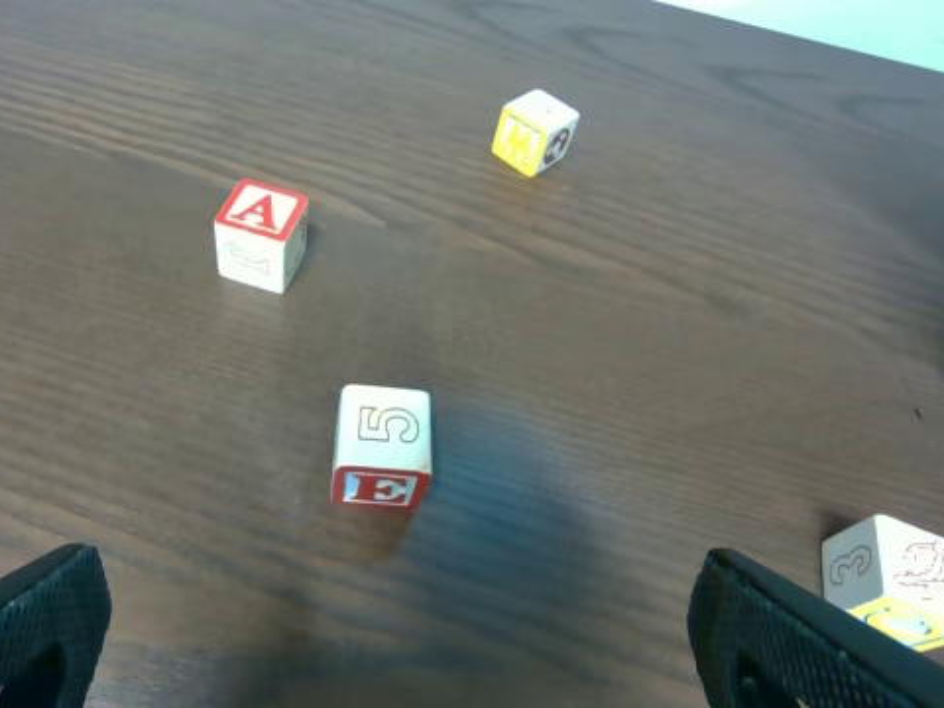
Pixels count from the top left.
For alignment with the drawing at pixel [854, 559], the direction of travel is right.
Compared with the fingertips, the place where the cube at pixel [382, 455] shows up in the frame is higher.
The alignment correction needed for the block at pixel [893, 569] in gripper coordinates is 0.16 m right and 0.08 m down.
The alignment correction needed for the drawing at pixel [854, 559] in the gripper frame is 0.16 m right and 0.09 m down.
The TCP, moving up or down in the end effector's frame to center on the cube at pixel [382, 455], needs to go 0.04 m down.
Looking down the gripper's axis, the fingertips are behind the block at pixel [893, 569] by 0.08 m.
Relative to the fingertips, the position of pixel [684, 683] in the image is lower.
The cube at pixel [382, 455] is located 0.10 m from the end effector's fingertips.
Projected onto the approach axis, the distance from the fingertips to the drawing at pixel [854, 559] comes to 0.09 m.
